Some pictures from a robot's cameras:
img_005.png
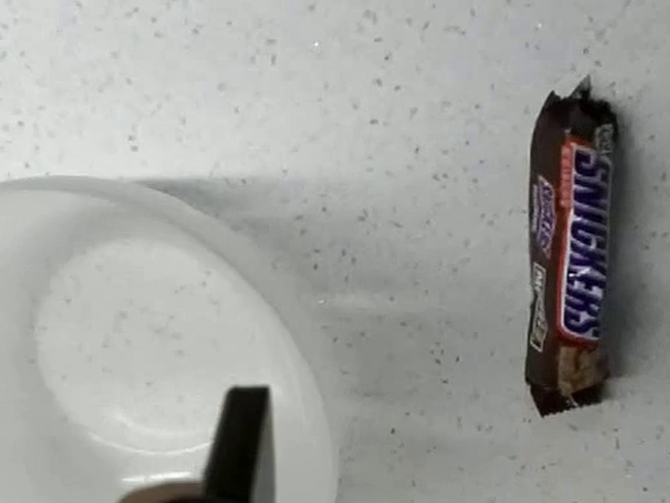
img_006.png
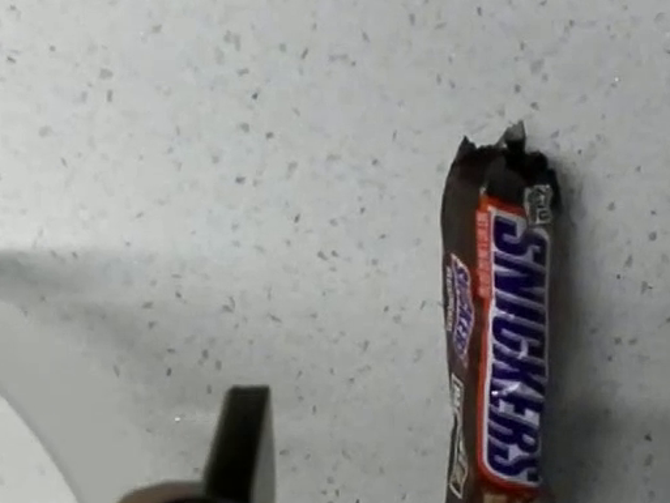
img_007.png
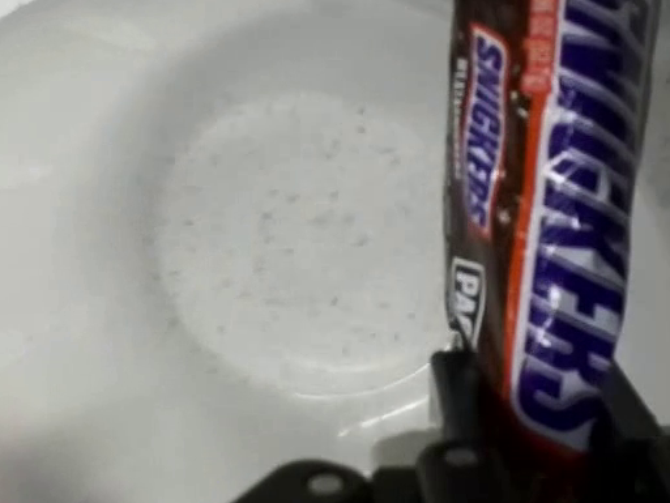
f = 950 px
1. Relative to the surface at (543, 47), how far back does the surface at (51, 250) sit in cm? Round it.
16 centimetres farther.
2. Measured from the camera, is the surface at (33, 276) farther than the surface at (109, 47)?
Yes.
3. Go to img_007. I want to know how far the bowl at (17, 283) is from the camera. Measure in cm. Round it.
29 centimetres.
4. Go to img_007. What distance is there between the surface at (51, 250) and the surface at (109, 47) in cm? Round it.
8 centimetres
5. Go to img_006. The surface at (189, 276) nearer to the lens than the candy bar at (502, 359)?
No.
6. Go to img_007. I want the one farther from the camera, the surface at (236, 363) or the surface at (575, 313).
The surface at (236, 363).
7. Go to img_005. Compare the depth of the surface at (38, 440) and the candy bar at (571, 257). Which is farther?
The surface at (38, 440) is the more distant one.
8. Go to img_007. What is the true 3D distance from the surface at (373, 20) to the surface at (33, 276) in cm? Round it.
approx 13 centimetres
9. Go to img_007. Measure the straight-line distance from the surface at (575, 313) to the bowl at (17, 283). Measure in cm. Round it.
Roughly 20 centimetres in a straight line.
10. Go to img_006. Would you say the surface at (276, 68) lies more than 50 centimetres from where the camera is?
No.
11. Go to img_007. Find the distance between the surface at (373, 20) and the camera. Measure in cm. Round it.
About 28 centimetres.
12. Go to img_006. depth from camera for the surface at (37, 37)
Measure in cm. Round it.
The depth is 29 centimetres.
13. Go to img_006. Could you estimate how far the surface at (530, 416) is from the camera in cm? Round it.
Looks like 26 centimetres.
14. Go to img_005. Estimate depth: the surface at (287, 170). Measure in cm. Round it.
Looks like 40 centimetres.
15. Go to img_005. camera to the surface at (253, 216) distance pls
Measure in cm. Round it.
41 centimetres, roughly.
